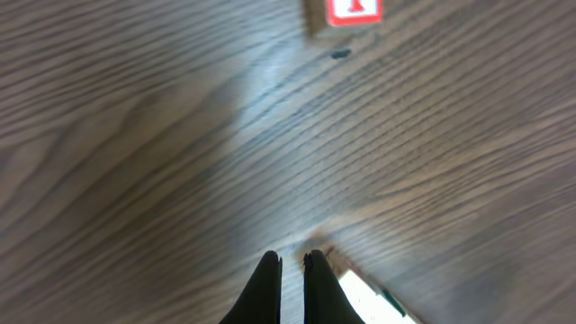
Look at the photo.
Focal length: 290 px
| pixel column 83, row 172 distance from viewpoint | 17 cm |
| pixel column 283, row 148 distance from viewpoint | 19 cm |
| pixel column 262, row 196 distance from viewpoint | 19 cm |
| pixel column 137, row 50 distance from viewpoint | 16 cm |
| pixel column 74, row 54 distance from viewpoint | 15 cm |
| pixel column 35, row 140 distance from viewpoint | 16 cm |
